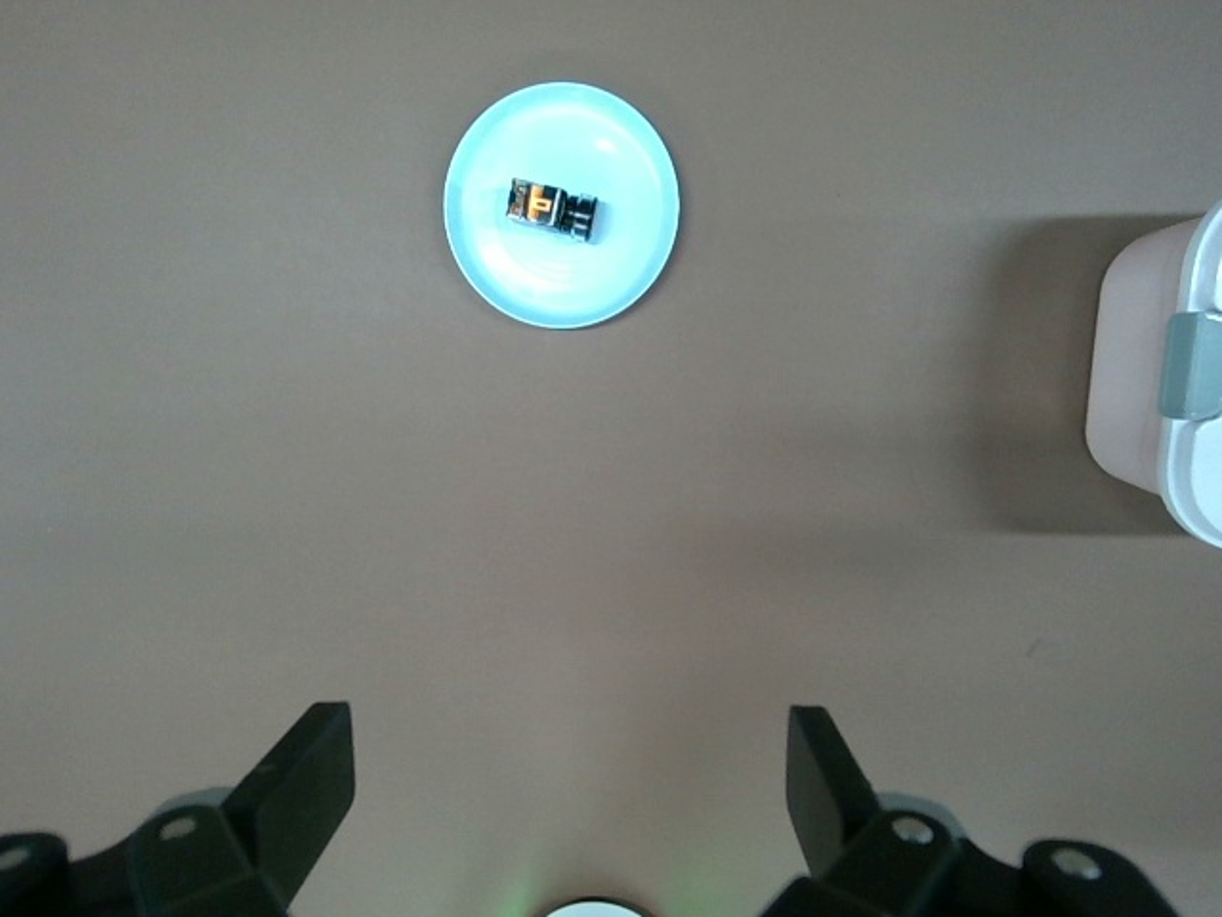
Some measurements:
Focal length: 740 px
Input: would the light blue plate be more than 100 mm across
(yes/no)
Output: Yes.
